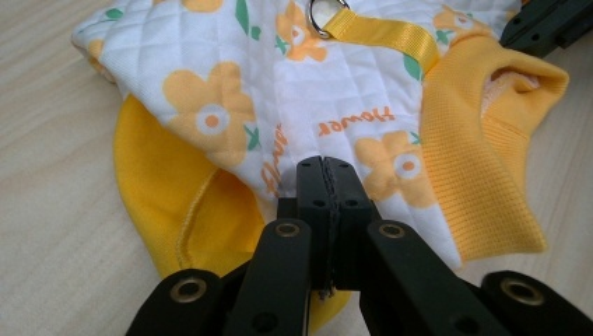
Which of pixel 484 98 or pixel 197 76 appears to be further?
pixel 484 98

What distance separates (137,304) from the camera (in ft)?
0.327

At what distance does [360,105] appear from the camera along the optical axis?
0.346 feet

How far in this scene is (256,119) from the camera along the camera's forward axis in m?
0.090

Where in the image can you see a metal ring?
(323, 14)

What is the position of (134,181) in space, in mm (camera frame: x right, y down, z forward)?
(-50, 4, 93)

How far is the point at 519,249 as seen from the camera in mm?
84

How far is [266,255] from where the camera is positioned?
0.062 metres

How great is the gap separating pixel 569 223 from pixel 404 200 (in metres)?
0.106

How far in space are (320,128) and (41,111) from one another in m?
0.112

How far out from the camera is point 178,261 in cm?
8.6

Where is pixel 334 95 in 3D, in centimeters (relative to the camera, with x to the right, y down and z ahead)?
(1.4, -2.6, 11.0)

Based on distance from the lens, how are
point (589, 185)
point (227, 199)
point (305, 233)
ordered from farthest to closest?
point (589, 185)
point (227, 199)
point (305, 233)

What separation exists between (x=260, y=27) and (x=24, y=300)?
117mm

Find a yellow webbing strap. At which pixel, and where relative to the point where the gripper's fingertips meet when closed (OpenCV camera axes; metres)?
(382, 34), offset (0.024, -0.060, 0.005)

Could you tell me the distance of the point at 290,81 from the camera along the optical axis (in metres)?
0.115

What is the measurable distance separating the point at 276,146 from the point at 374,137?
3.2cm

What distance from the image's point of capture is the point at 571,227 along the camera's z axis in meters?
0.138

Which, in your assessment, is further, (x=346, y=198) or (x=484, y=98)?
(x=484, y=98)
